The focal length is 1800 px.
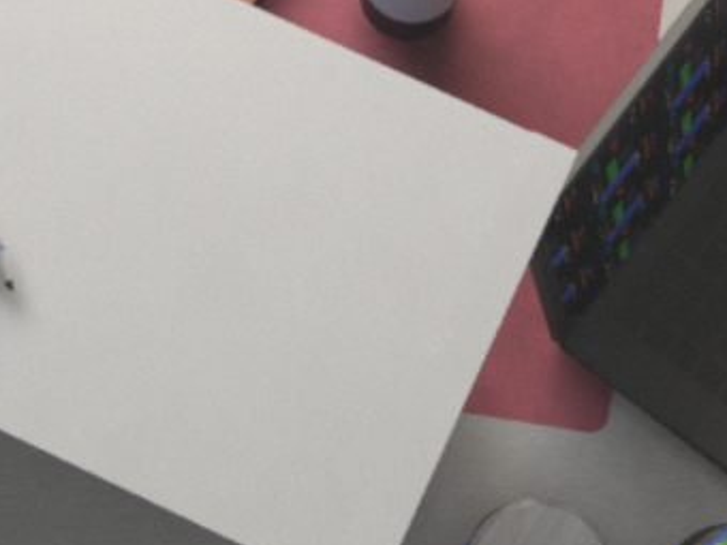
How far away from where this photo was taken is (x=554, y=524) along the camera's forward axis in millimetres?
1033

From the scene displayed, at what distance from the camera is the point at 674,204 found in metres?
1.086

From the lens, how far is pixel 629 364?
1.071 meters

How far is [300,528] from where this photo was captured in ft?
1.847

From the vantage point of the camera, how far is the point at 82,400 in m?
0.566

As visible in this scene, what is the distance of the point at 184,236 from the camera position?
1.887ft

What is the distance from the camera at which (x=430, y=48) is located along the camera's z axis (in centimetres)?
110.7
